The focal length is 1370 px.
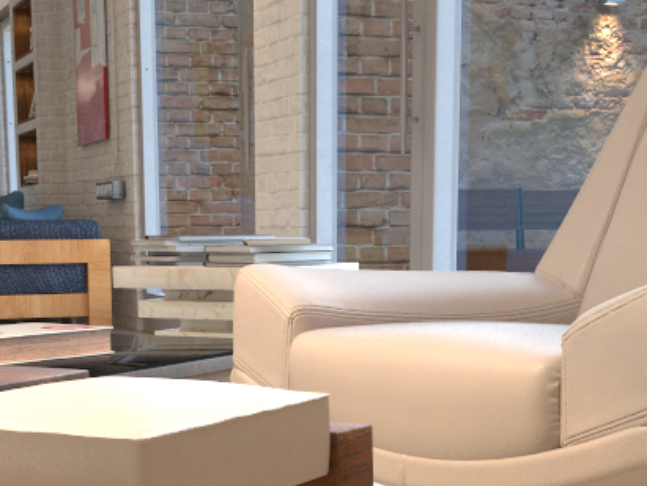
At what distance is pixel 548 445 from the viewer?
1.93 m

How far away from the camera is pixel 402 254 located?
4.98 metres

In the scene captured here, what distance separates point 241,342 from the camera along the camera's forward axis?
8.24 ft

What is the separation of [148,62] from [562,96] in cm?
425

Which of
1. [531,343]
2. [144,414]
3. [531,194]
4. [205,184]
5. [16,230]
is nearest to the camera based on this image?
[144,414]

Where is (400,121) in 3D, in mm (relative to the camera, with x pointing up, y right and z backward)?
(387, 252, -4711)

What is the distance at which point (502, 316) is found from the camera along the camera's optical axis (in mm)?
2662

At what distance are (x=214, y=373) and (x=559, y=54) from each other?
166 centimetres

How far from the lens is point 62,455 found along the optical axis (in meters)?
1.35

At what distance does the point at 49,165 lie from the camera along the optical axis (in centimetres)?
956

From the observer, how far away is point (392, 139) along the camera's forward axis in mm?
5064

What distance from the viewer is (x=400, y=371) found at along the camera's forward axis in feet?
7.01

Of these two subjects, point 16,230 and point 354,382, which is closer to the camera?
point 354,382

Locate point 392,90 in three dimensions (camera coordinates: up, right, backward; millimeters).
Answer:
(523, 242, -5065)

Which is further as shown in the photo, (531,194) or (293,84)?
(293,84)

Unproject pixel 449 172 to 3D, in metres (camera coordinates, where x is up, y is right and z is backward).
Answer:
(0.22, 0.41, -4.65)

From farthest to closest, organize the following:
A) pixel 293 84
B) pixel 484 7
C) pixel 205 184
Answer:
pixel 205 184 → pixel 293 84 → pixel 484 7

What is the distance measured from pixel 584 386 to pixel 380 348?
42 centimetres

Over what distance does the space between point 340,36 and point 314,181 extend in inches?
21.6

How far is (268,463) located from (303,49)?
4219mm

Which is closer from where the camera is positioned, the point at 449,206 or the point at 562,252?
the point at 562,252

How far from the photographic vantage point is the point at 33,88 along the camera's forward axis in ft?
33.8

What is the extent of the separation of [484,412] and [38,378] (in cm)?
66
